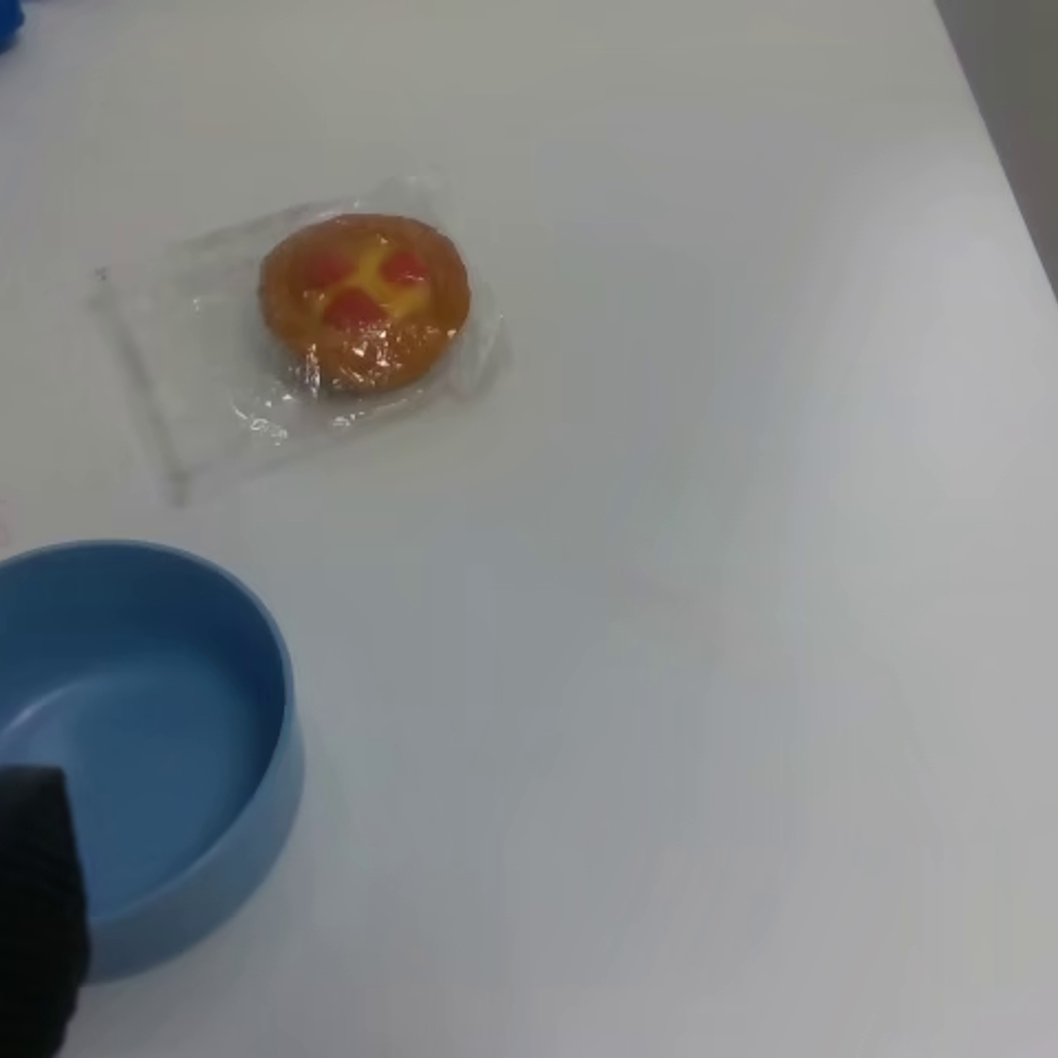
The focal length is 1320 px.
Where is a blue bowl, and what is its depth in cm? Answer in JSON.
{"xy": [102, 730], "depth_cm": 38.8}
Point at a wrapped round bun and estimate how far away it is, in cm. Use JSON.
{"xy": [364, 296], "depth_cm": 45.9}
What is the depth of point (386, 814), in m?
0.38
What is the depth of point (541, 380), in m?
0.48
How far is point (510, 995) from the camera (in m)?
0.35
